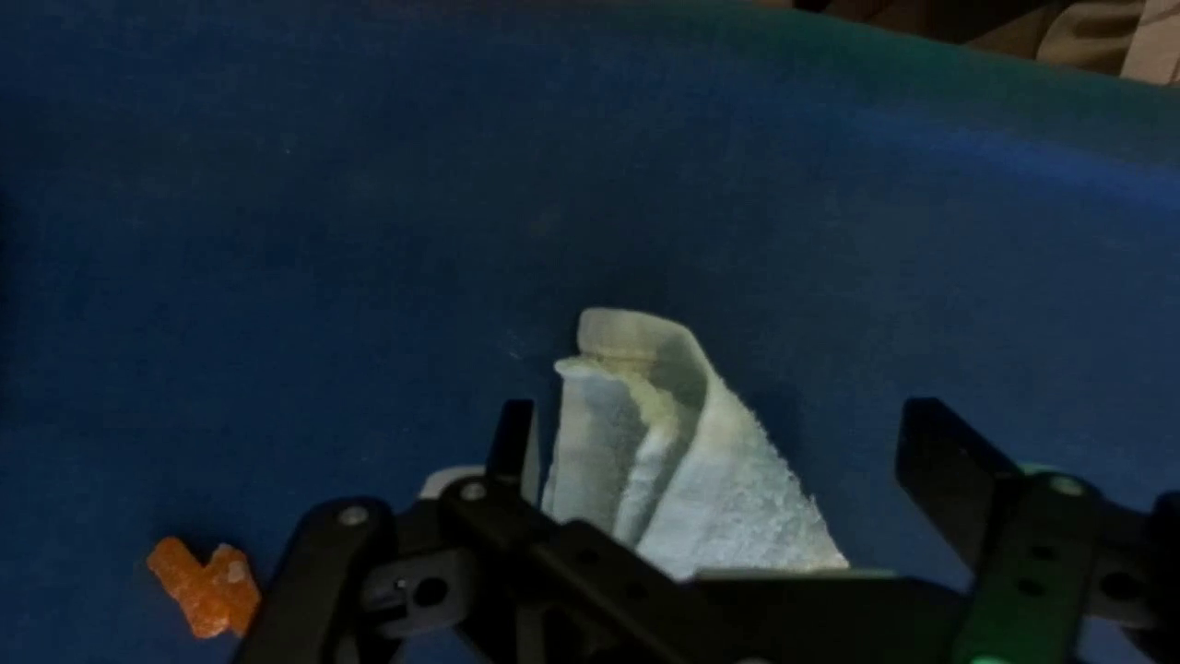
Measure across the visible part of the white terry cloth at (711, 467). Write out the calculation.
Physical span ≈ 7.9 cm
Opposite edges: (563, 394), (825, 524)
Span in pixels = √((825 − 563)² + (524 − 394)²) = 292 px
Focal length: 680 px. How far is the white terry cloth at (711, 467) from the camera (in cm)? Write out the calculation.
Distance = focal length × physical span / span in pixels = 680 × 7.9 / 292 = 18.4 cm
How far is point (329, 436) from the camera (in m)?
0.195
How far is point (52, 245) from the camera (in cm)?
18.8
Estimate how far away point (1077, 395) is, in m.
0.193
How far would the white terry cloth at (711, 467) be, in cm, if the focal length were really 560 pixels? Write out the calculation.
Distance = focal length × physical span / span in pixels = 560 × 7.9 / 292 = 15.2 cm
